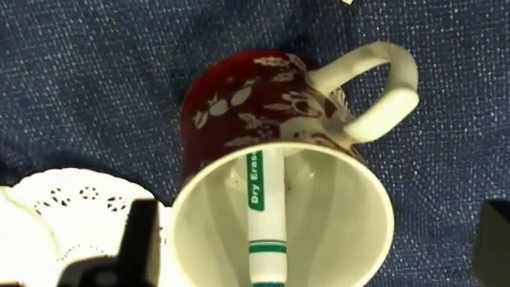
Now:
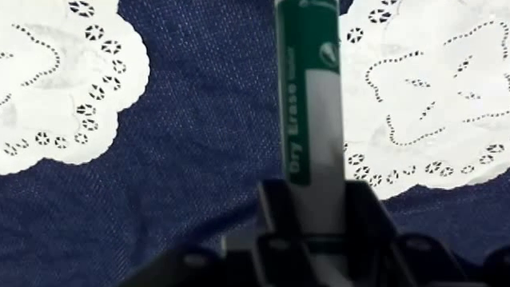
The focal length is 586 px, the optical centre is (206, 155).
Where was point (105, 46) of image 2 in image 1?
out of view
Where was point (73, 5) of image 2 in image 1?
hidden
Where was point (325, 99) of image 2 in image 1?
moved
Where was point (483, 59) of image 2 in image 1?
out of view
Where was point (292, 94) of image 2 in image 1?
moved
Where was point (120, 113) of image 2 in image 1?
out of view
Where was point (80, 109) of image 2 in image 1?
out of view
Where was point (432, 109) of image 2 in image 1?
out of view
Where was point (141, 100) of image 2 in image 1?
out of view
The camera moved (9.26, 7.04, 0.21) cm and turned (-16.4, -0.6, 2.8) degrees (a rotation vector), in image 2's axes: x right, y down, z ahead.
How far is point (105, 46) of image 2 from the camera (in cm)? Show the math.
In image 1: out of view, so can't triangulate
Depth ≈ 40.6 cm
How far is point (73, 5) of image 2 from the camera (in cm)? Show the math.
In image 1: hidden, so can't triangulate
Depth ≈ 38.2 cm
